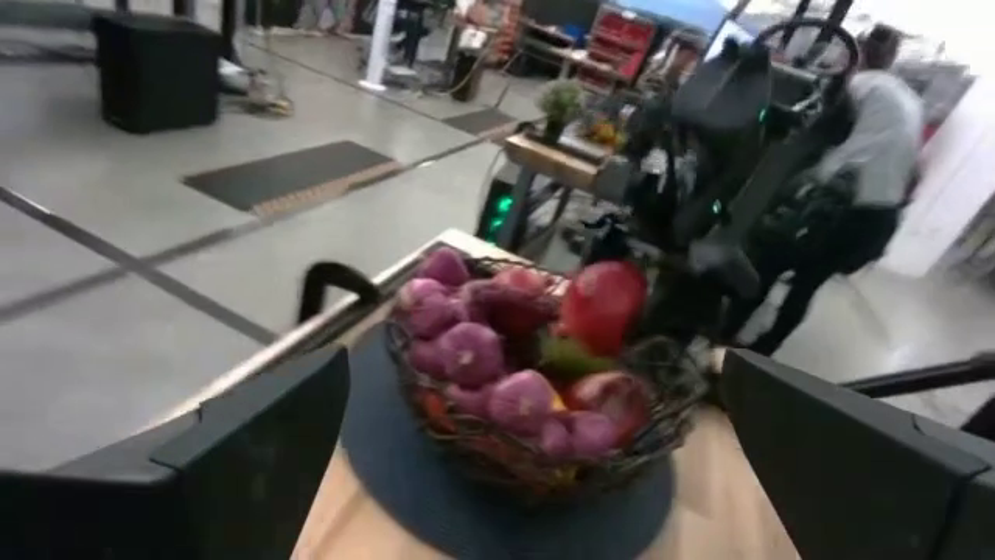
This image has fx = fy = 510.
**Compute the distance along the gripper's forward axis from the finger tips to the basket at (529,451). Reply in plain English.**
The basket at (529,451) lies ahead of the gripper tips, along the gripper axis, by 21 centimetres.

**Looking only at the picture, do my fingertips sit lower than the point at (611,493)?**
No.

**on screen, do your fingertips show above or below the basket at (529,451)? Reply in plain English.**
In the image, the fingertips are above the basket at (529,451).

